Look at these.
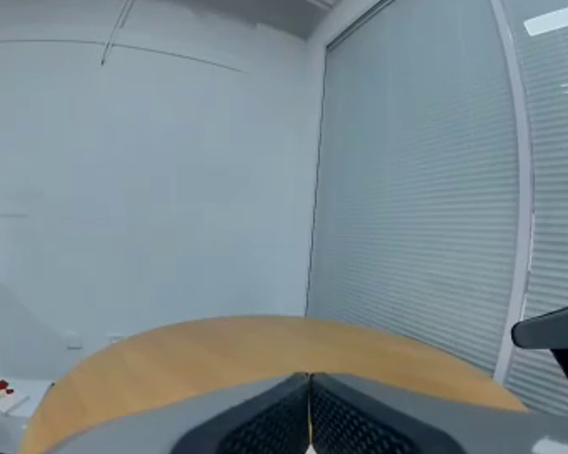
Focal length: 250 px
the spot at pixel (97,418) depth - 30 cm.
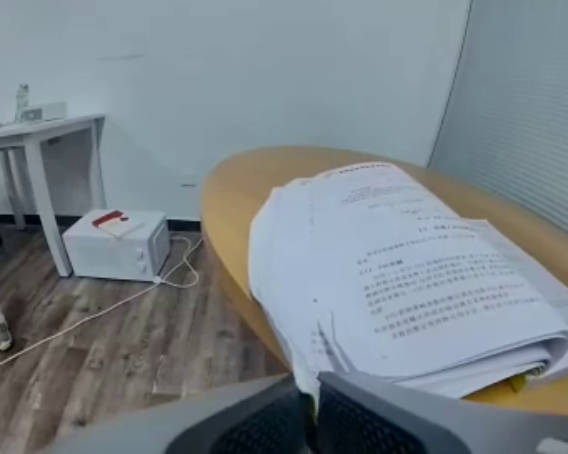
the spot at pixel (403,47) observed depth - 129 cm.
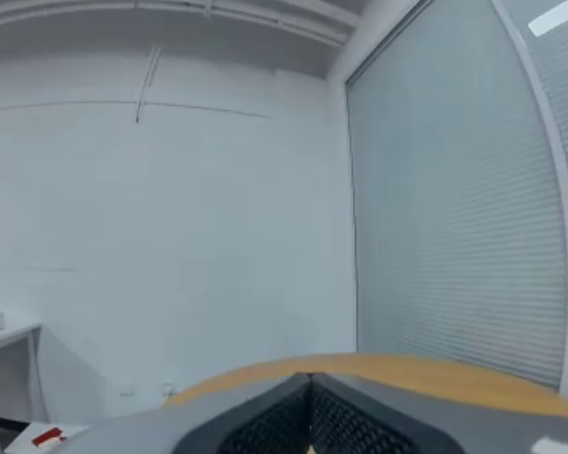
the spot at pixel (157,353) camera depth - 132 cm.
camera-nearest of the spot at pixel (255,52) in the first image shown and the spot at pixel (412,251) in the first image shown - The spot at pixel (412,251) in the first image shown.
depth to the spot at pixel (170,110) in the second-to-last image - 137 cm.
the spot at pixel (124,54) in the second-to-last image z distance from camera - 119 cm.
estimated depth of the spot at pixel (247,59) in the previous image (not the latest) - 129 cm.
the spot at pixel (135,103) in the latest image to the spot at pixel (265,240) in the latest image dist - 131 cm.
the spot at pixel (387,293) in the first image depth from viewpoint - 95 cm.
